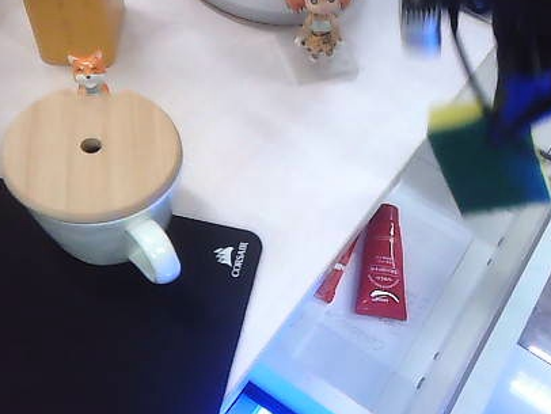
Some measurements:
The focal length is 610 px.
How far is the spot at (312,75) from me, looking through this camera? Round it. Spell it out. Twenty-two inches
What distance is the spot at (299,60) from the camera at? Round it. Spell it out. Twenty-three inches
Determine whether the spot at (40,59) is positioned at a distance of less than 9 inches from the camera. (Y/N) N
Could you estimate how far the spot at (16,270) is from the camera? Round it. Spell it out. Seventeen inches
